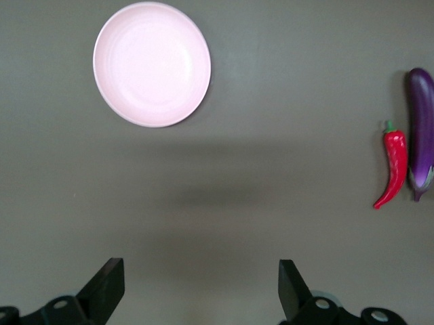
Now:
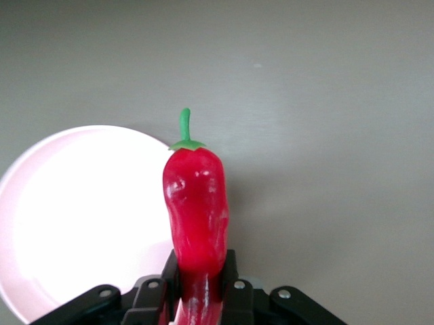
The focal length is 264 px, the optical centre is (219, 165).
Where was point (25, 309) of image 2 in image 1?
[106, 95]
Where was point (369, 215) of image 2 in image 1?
[290, 98]
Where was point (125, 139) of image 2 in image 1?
[176, 18]
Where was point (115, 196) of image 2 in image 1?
[163, 49]
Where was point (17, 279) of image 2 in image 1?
[104, 79]
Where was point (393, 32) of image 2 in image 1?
[336, 0]
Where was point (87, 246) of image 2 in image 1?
[142, 73]
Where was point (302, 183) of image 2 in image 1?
[261, 71]
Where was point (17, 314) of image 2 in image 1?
[103, 95]
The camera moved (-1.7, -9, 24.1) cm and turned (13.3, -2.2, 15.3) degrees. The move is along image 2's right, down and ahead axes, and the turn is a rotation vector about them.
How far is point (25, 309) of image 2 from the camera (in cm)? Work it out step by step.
Same point in image 1: (106, 95)
Lens distortion: small
With the camera's turn undone = (106, 95) rotated by (-13.3, 2.2, -15.3) degrees = (114, 187)
Shift in y = 187 − 309 = -122 px
Pixels from centre = 187 − 165 = 22 px
Depth = (focal length × move down − pixels from centre × move ahead) ÷ shift = (264 × (-9) − 22 × 24.1) ÷ (-122) = (-2376 − 530.2) ÷ (-122) = -2906.2 ÷ (-122) = 23.8 cm
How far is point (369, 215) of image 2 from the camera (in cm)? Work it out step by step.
Same point in image 1: (290, 98)
Lens distortion: small
With the camera's turn undone = (290, 98) rotated by (-13.3, 2.2, -15.3) degrees = (286, 143)
Shift in x = 286 − 369 = -83 px
Pixels from centre = 286 − 219 = 67 px
Depth = (focal length × move right − pixels from centre × move ahead) ÷ shift = (264 × (-1.7) − 67 × 24.1) ÷ (-83) = (-448.8 − 1614.7) ÷ (-83) = -2063.5 ÷ (-83) = 24.9 cm
